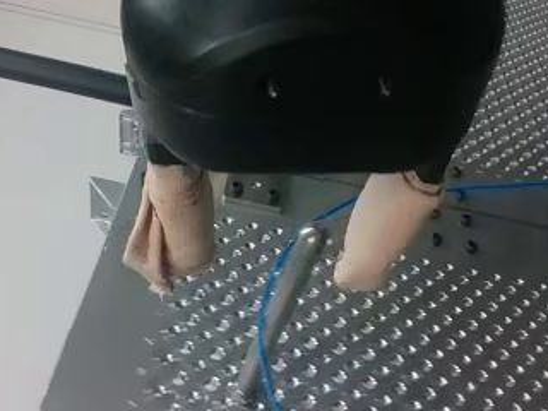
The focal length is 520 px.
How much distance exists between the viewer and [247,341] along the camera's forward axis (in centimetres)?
33.7

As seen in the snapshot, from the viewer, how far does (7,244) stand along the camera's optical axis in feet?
3.74

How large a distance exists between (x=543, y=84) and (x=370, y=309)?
1.439 feet

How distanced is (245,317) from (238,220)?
0.282ft

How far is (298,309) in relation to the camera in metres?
0.36

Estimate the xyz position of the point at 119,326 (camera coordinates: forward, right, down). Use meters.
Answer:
(0.325, -0.098, 0.077)

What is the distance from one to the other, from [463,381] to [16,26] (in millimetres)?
1676

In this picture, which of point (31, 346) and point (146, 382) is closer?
point (146, 382)

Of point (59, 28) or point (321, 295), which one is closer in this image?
point (321, 295)

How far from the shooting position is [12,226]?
3.840ft

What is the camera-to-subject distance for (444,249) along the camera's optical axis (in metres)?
0.43

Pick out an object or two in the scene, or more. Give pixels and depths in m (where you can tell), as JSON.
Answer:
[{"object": "blue cable", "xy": [259, 338]}, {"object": "slim metal post", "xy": [285, 290], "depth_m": 0.226}]

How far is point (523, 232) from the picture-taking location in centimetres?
46.7

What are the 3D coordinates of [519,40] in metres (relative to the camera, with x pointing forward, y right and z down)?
(0.722, 0.330, -0.222)

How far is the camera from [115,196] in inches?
16.20

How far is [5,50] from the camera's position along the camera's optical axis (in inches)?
20.34

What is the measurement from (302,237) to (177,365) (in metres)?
0.16

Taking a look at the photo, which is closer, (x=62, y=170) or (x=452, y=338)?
(x=452, y=338)
